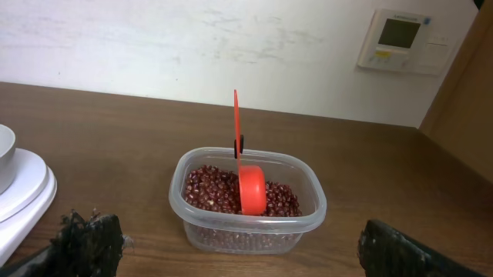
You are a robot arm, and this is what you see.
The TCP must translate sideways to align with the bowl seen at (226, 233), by 1.8 cm left.
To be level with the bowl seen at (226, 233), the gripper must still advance 11.1 cm.
